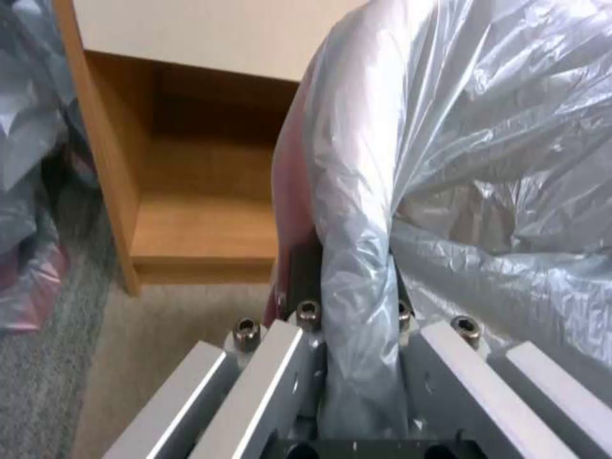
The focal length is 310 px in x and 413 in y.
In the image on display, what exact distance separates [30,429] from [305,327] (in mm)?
426

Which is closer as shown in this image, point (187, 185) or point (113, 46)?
point (113, 46)

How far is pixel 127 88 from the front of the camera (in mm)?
387

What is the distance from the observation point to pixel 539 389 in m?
0.073

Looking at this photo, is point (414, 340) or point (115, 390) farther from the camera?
point (115, 390)

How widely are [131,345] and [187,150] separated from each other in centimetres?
24.7

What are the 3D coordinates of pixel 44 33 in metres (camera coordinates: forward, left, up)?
(0.413, 0.348, 0.196)

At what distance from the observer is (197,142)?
54.8cm

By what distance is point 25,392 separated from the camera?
0.369 metres

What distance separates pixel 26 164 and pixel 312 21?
31.5 centimetres

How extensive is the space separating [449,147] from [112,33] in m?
0.254

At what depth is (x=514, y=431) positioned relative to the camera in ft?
0.201

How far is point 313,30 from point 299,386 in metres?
0.241

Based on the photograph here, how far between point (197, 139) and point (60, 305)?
0.909 ft

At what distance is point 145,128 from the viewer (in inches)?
18.82

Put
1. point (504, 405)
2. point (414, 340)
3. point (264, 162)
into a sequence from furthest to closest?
point (264, 162) → point (414, 340) → point (504, 405)

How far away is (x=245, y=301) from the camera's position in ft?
1.606

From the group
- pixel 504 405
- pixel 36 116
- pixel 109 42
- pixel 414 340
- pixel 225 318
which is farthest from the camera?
pixel 225 318

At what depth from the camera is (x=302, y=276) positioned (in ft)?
0.385

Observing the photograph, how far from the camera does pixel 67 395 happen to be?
14.83 inches

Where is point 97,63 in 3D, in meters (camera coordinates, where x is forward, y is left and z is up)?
(0.284, 0.191, 0.114)

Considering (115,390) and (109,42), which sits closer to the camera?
(109,42)

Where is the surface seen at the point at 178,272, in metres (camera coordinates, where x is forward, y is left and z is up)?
(0.460, 0.189, -0.047)
